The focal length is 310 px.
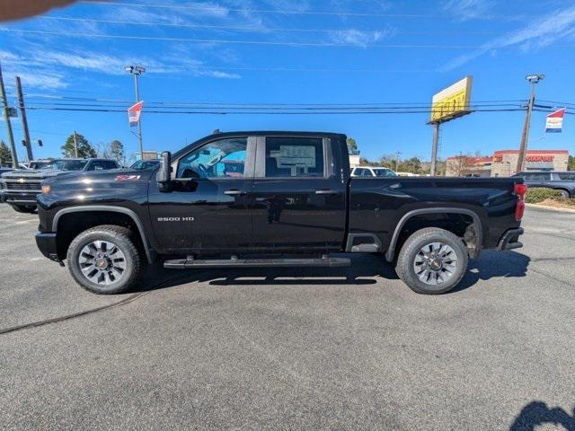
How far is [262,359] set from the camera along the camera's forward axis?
260cm

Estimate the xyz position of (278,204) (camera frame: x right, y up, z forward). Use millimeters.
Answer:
(-114, 135, 3740)

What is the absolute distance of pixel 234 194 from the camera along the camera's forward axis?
12.1 feet

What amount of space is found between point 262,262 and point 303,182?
1.09 m

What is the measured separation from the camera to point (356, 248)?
13.0ft

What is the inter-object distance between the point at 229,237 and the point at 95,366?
71.9 inches

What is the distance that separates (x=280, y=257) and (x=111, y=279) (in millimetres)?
2122

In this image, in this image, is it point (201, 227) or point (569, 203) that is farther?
point (569, 203)

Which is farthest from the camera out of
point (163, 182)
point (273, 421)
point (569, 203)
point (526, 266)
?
point (569, 203)

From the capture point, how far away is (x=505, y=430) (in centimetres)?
190

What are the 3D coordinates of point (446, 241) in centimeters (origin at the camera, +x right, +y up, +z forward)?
(200, -32, 391)

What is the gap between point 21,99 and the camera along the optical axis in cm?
2423

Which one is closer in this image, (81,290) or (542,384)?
(542,384)

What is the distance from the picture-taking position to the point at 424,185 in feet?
12.7

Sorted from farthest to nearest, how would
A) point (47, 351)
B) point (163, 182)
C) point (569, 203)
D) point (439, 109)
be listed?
point (439, 109), point (569, 203), point (163, 182), point (47, 351)

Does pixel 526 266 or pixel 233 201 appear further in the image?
pixel 526 266

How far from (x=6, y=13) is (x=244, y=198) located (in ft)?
8.38

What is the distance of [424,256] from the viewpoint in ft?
13.0

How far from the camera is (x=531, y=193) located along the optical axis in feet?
51.3

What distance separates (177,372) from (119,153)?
3103 inches

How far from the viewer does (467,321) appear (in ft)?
10.7

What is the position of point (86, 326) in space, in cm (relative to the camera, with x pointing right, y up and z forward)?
(-201, -111, 311)

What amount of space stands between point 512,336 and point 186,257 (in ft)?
12.0
